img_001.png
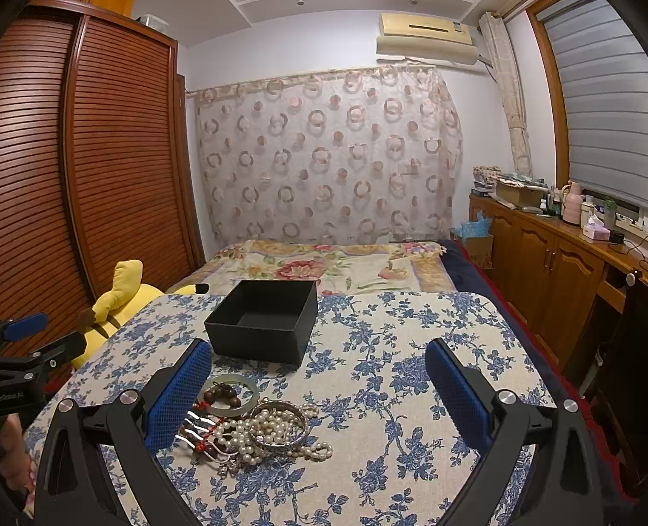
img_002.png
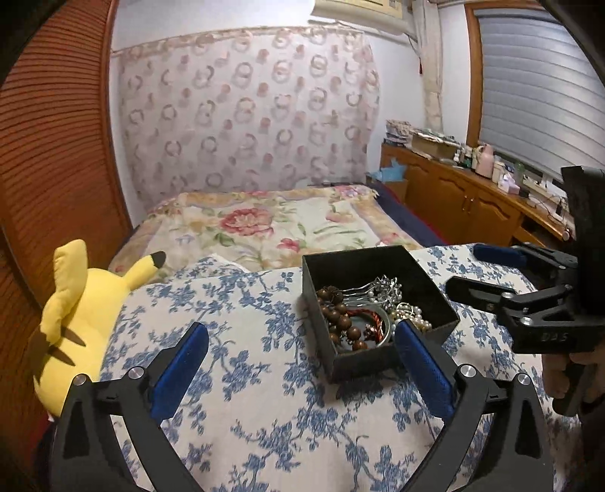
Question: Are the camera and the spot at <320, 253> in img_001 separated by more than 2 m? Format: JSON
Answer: {"result": false}

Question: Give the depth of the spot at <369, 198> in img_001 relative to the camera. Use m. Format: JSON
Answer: {"result_m": 2.1}

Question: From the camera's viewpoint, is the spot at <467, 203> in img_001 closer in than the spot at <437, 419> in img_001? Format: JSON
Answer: {"result": false}

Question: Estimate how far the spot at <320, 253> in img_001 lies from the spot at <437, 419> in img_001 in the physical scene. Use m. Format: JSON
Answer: {"result_m": 1.3}

